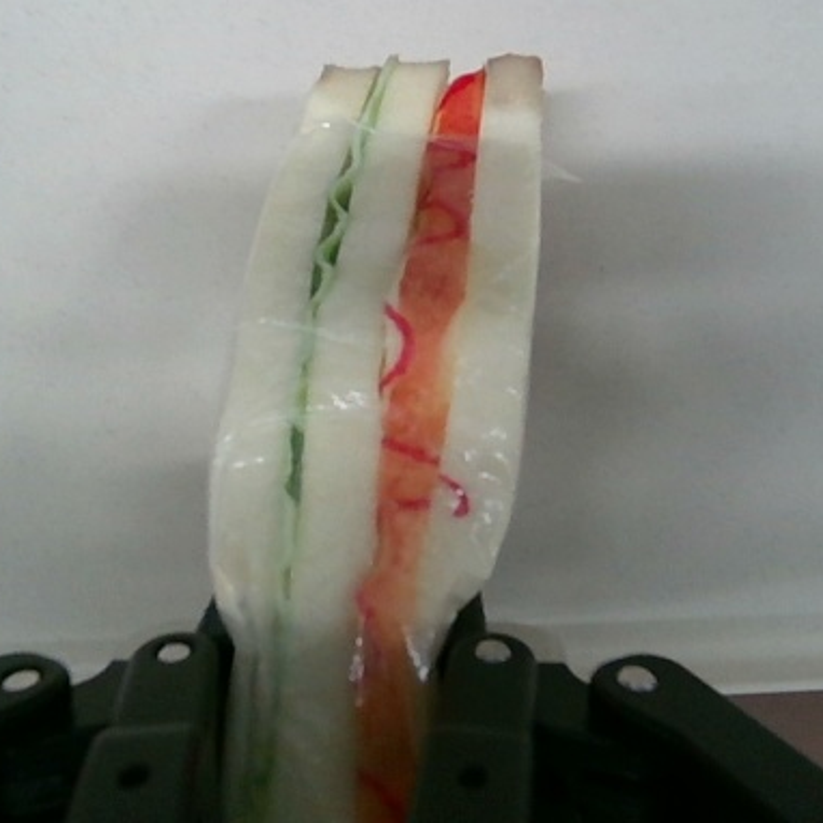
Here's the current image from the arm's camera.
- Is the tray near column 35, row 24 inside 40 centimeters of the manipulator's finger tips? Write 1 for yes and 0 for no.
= 1
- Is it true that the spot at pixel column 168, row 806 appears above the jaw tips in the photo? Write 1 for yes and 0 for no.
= 0
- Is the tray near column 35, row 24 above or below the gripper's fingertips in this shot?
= above
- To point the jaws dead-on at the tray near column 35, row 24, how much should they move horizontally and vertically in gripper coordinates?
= 7.8 centimeters to the left; 11.4 centimeters up
